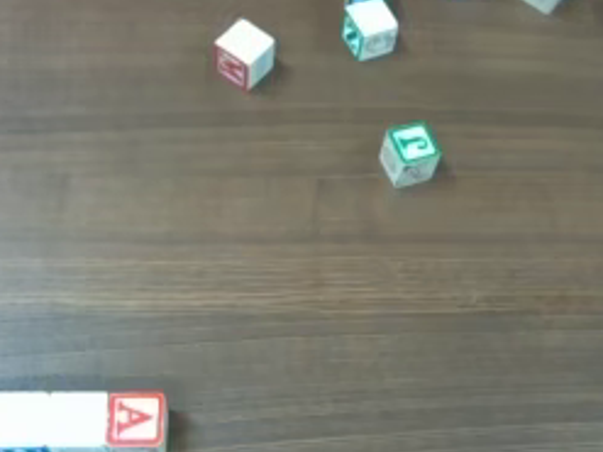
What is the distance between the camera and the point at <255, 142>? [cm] 57.0
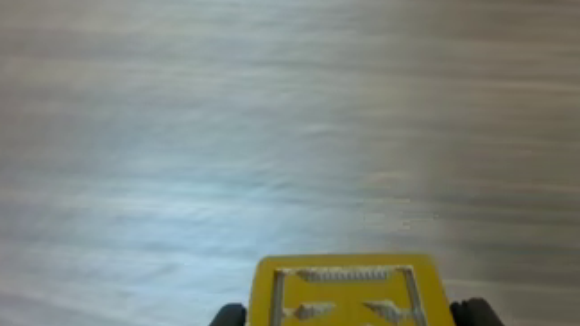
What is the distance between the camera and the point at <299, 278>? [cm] 9.6
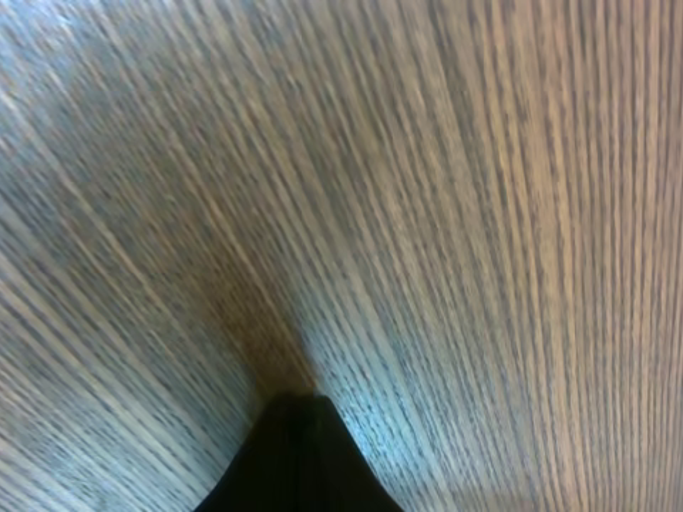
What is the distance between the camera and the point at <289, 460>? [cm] 6.9
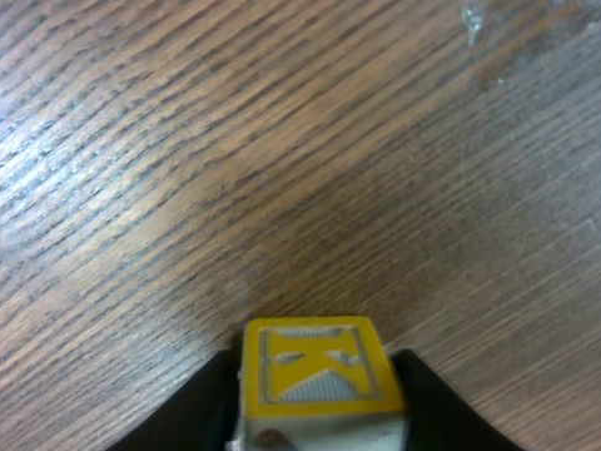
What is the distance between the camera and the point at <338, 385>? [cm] 7.6
